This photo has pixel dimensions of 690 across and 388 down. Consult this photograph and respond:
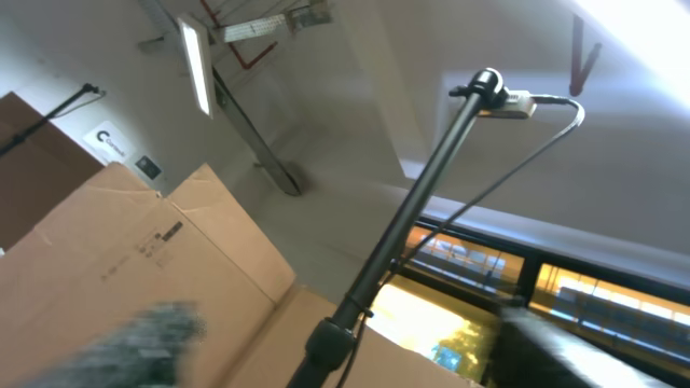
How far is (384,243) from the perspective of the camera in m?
0.290

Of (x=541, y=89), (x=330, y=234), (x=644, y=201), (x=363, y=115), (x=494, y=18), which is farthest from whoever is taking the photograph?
(x=330, y=234)

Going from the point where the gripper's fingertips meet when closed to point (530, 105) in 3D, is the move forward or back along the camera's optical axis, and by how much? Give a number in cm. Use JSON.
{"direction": "forward", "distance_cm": 28.9}

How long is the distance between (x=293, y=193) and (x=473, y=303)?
240.6 centimetres

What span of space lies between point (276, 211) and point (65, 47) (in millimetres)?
2587

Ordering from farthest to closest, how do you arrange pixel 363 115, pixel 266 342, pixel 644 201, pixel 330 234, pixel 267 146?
pixel 267 146 > pixel 330 234 > pixel 363 115 > pixel 644 201 > pixel 266 342

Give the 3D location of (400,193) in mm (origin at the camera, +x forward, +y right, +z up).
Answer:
(3523, 590, -9)

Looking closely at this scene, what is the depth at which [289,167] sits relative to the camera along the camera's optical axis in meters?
4.313

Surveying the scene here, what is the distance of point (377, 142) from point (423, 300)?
64.99 inches

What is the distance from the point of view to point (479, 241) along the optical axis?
331.1cm

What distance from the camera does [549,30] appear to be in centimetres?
171.9

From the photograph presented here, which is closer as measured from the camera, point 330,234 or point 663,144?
point 663,144

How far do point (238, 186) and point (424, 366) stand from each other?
3992 mm

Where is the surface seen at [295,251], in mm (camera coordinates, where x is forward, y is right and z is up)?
(3811, -498, -643)

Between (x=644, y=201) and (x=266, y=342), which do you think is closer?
(x=266, y=342)

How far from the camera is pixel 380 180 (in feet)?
11.774

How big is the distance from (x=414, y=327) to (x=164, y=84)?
11.566ft

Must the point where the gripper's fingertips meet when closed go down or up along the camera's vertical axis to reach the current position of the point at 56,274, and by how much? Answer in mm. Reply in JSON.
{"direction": "down", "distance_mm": 152}

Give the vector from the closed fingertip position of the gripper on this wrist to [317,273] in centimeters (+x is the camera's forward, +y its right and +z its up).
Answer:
(343.7, -24.4, -77.9)

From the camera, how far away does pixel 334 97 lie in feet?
11.608

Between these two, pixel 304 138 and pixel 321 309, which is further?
pixel 304 138

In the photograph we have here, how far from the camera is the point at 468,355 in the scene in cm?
272.9

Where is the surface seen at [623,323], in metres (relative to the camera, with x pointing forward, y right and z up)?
(2.503, 2.038, -0.950)

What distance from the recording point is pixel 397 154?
3.059 meters

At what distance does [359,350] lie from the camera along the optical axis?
108.9 centimetres

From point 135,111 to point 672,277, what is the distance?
4.818m

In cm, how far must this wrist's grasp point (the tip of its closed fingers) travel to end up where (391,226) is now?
21.0
